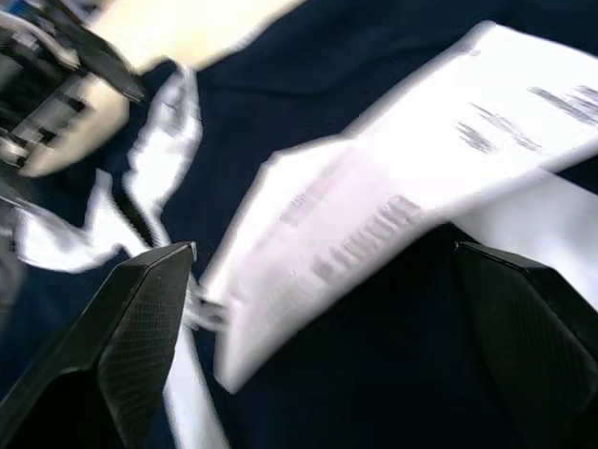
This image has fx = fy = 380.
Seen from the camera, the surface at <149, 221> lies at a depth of 7.8 inches.
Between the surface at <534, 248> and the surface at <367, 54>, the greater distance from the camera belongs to the surface at <367, 54>.
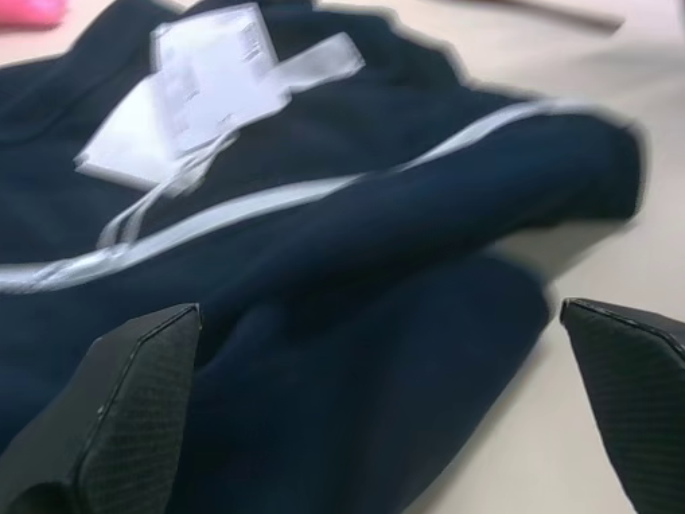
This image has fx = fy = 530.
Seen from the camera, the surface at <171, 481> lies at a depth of 3.2 inches.
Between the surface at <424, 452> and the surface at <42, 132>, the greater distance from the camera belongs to the surface at <42, 132>.
